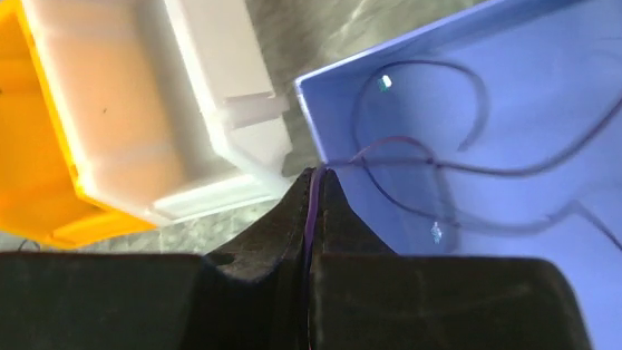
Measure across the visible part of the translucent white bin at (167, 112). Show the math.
Real span ≈ 13.3 cm
Opposite edges: (52, 96), (253, 30)
Apparent span = √((253 - 52)² + (96 - 30)²) = 212 px
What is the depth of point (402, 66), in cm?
25.5
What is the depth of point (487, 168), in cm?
24.5
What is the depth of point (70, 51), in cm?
28.3
